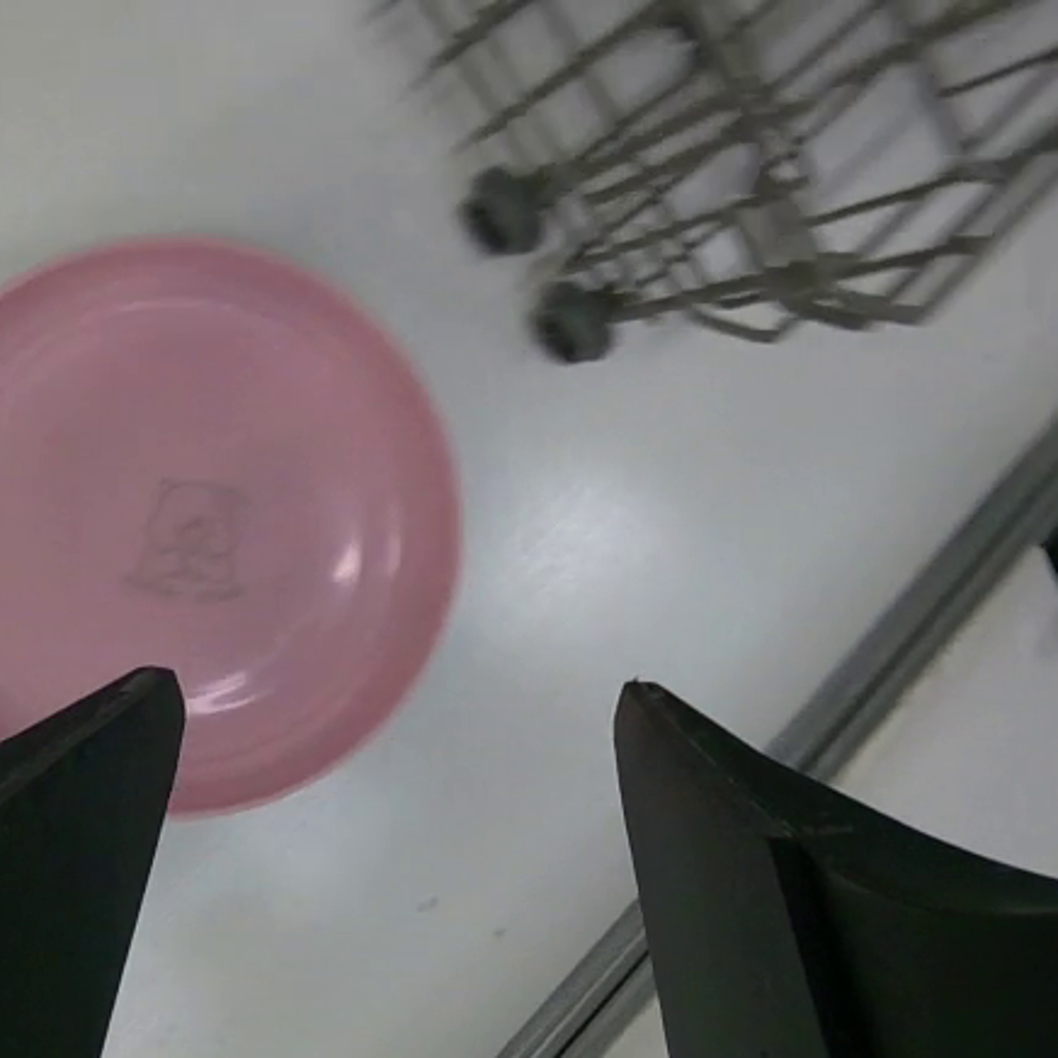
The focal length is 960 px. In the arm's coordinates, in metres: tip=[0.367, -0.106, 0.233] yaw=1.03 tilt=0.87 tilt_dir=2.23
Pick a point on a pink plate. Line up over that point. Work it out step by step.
Pink plate: at (168, 515)
Going straight down, the gripper lands at: (185, 590)
Offset right in the picture ≈ -0.006 m
Offset up in the picture ≈ 0.027 m
Picture right, in the arm's axes = (cos(yaw), sin(yaw)) = (cos(1.03), sin(1.03)) = (0.515, 0.857)
Picture up, in the arm's axes = (-sin(yaw), cos(yaw)) = (-0.857, 0.515)
Move = offset right × picture right + offset up × picture up = -0.006 × (0.515, 0.857) + 0.027 × (-0.857, 0.515) = (-0.026, 0.009) m
New position = tip + move = (0.367, -0.106) + (-0.026, 0.009) = (0.341, -0.097) m
Distance to move = √((-0.026)² + 0.009²) = 0.028 m
Lined up already (within 0.02 m)? 0.028 ≥ 0.02, so no
